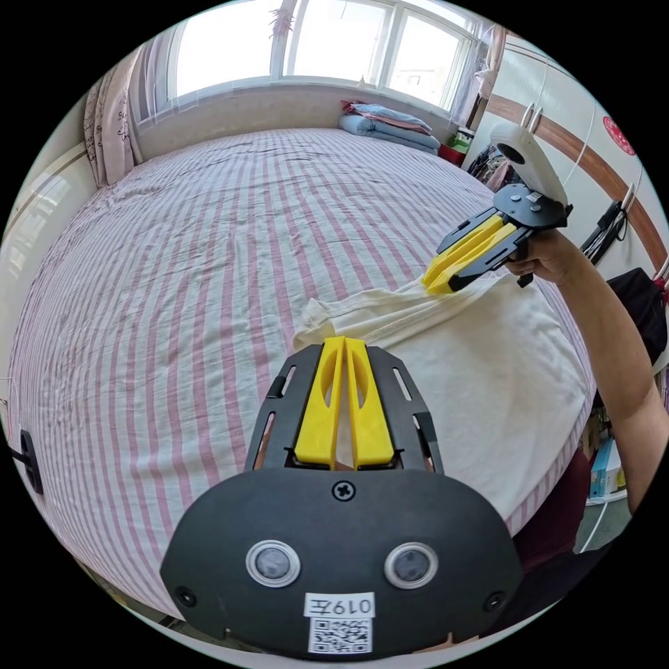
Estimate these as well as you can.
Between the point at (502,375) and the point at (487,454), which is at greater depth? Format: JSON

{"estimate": "point at (502,375)"}

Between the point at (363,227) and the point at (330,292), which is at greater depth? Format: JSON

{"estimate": "point at (363,227)"}

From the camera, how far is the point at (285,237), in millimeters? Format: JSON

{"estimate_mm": 486}

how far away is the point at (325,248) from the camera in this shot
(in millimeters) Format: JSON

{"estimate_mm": 467}

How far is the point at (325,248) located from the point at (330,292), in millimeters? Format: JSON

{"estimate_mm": 147}

